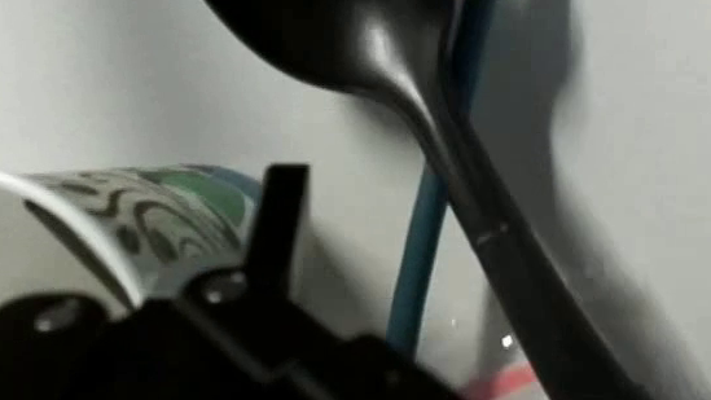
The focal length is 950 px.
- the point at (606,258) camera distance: 10 inches
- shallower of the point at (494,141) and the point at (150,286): The point at (150,286)
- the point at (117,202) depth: 8 inches
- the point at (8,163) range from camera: 12 inches
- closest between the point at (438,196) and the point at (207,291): The point at (207,291)
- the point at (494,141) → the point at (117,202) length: 4 inches
